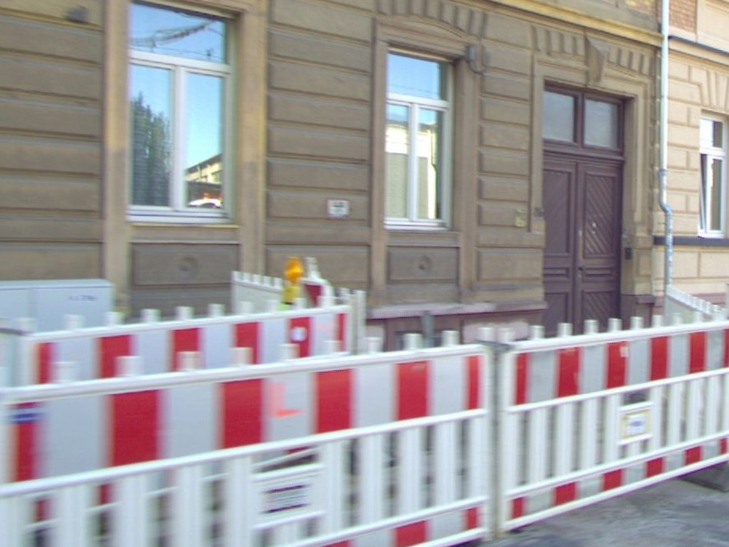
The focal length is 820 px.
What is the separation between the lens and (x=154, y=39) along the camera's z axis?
8.03 m

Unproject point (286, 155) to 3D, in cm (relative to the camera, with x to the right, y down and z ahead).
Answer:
(-72, -108, 797)

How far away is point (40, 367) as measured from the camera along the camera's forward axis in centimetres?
408

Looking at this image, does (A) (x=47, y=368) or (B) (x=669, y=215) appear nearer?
(A) (x=47, y=368)

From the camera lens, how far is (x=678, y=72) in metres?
11.1

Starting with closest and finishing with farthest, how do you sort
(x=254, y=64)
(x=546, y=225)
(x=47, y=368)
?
1. (x=47, y=368)
2. (x=254, y=64)
3. (x=546, y=225)

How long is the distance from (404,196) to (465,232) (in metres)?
0.79

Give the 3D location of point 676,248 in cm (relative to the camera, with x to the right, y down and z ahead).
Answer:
(445, -34, 1123)

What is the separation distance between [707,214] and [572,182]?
301cm

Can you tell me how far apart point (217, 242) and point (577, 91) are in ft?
17.3

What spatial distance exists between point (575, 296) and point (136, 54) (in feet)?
19.7

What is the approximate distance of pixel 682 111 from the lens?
11.2m

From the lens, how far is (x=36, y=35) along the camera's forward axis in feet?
22.1

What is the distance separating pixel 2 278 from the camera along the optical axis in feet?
21.2

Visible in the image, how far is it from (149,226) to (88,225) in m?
0.51

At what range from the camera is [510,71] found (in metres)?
9.44

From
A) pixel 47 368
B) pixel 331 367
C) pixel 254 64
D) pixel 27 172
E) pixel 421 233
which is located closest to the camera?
pixel 47 368

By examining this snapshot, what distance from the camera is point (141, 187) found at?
8093 millimetres

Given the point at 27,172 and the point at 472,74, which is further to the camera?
the point at 472,74

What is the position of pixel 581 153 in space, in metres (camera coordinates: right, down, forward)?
(2.85, -1.51, 10.42)

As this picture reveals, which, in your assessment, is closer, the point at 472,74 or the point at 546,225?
the point at 472,74

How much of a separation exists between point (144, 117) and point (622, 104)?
6307mm

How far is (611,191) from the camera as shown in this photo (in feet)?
35.6
